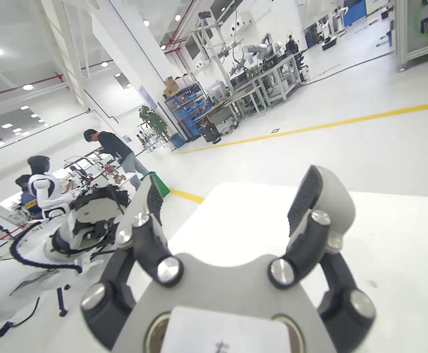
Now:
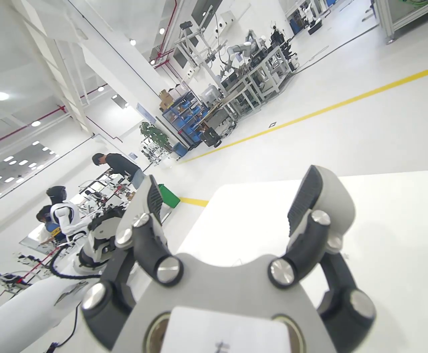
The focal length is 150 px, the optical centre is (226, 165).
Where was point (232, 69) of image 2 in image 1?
[243, 69]
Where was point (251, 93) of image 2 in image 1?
[258, 96]
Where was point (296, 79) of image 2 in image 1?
[304, 90]
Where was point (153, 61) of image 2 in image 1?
[163, 46]
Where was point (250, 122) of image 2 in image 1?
[253, 124]
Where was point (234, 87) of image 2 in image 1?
[242, 87]
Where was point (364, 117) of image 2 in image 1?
[369, 138]
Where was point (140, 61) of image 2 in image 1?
[151, 43]
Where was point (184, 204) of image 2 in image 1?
[174, 196]
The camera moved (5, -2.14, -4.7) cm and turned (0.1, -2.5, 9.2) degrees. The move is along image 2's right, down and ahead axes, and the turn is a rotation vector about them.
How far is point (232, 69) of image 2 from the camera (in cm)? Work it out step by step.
In image 1: (243, 69)
Lens distortion: small
Without the rotation = (243, 69) rotated by (-0.1, 2.5, -9.2) degrees = (234, 67)
Parallax in x = 234 - 232 = 2 px, too small to triangulate
Depth by eye ~ 385.4 cm
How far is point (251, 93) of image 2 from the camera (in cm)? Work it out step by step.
In image 1: (258, 96)
Lens distortion: small
Without the rotation = (258, 96) rotated by (-0.1, 2.5, -9.2) degrees = (253, 91)
Parallax in x = 253 - 251 = 2 px, too small to triangulate
Depth by eye ~ 376.7 cm
